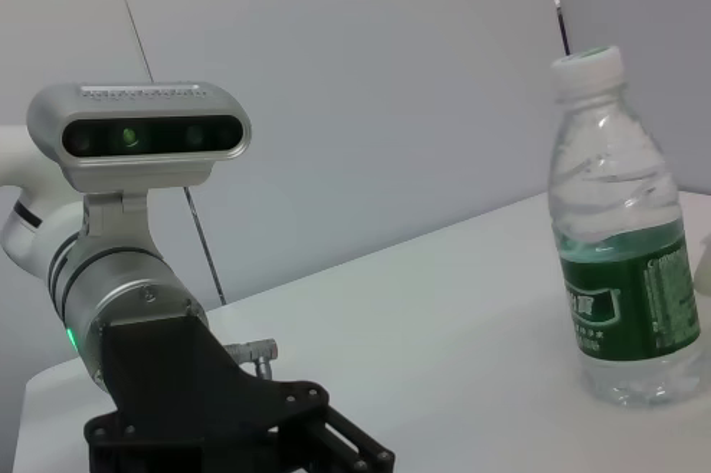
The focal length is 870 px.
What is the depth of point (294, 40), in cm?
81.4
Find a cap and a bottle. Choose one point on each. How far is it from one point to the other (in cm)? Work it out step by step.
Cap: at (587, 74), depth ≈ 40.2 cm
Bottle: at (613, 196), depth ≈ 40.9 cm
Offset across the image ≈ 5.7 cm
Depth offset = 40.9 - 40.2 = 0.7 cm
Distance = √(offset across the image² + depth offset²) = √(5.7² + 0.7²) = 5.7 cm
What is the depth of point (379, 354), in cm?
61.9
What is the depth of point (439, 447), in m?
0.471
